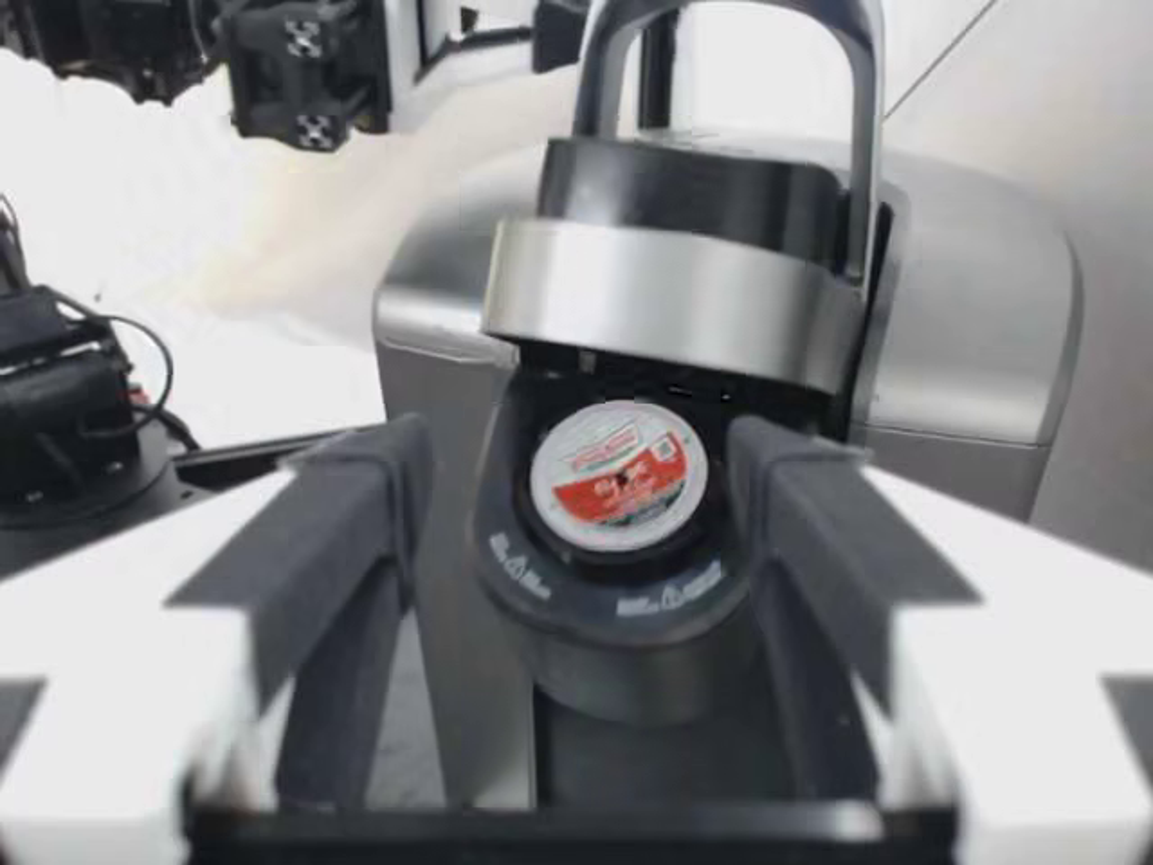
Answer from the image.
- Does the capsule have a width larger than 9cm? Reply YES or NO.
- NO
